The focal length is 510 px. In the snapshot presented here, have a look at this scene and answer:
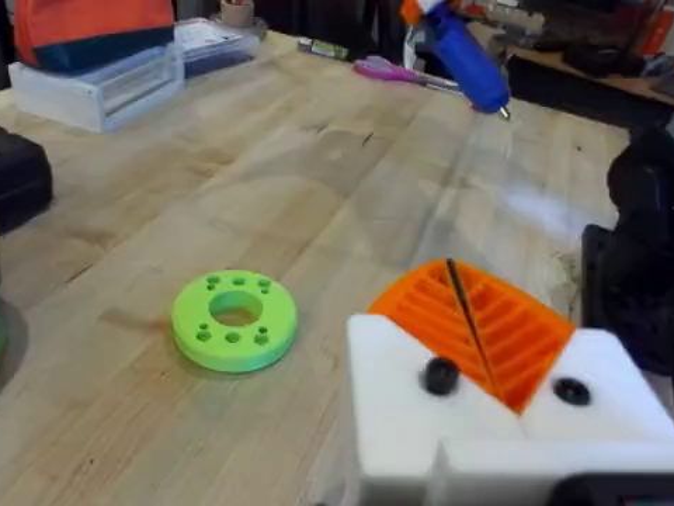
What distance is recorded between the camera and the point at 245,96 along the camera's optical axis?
2.371 feet

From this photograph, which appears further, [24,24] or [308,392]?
[24,24]

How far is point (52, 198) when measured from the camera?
462 millimetres

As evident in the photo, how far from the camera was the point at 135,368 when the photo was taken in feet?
1.090

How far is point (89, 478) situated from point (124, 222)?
0.240 meters

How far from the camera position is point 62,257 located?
404 mm

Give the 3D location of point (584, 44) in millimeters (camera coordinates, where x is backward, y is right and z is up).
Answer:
(-1774, 846, 712)

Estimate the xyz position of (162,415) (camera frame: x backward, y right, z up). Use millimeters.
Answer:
(-308, -107, -99)

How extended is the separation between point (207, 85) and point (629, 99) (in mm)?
1422

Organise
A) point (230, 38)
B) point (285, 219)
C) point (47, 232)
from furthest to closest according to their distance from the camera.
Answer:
point (230, 38)
point (285, 219)
point (47, 232)

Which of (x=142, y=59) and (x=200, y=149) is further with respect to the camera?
(x=142, y=59)

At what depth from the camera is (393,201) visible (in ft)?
1.830

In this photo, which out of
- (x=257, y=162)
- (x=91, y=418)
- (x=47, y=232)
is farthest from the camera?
(x=257, y=162)

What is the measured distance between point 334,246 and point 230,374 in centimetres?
17.5

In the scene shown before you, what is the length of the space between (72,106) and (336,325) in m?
0.404

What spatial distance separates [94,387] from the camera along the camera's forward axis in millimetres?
316

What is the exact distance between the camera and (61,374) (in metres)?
0.320

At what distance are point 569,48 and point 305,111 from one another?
1.363 meters

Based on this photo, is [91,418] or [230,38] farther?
[230,38]

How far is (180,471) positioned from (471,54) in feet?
1.540

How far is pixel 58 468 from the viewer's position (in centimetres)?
27.3

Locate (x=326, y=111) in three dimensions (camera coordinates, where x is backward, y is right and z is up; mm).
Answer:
(-729, -15, 200)

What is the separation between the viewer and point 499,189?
62.3 centimetres
